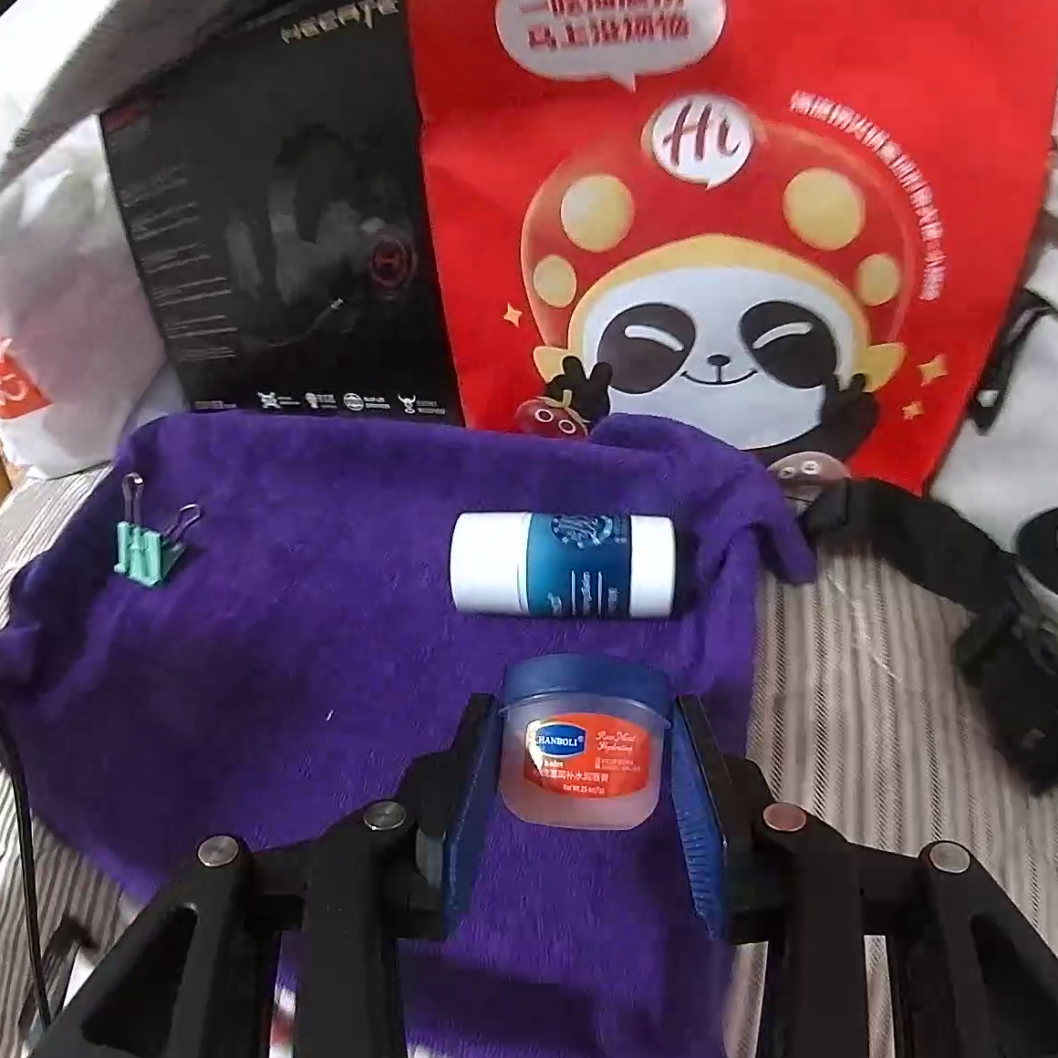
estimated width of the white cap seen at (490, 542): 2.6 centimetres.
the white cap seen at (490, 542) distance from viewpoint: 18.7 centimetres.
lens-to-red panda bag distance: 15.1 centimetres.
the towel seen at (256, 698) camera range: 18.4 centimetres.
